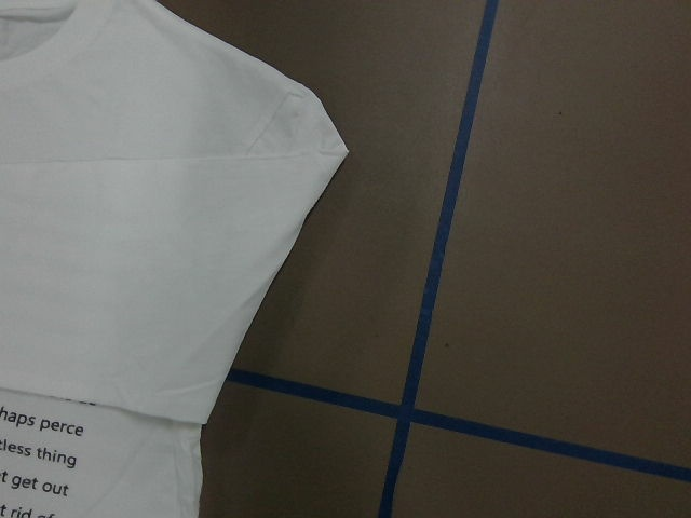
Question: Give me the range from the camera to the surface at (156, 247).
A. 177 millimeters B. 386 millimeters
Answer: B

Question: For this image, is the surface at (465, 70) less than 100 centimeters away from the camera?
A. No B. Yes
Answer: B

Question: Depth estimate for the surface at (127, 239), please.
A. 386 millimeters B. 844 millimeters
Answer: A

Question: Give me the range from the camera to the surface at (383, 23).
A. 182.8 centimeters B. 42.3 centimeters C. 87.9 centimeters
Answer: B

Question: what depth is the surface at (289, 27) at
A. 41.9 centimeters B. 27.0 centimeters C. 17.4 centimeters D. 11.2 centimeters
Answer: A

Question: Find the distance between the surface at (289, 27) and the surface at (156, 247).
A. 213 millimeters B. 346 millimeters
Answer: A

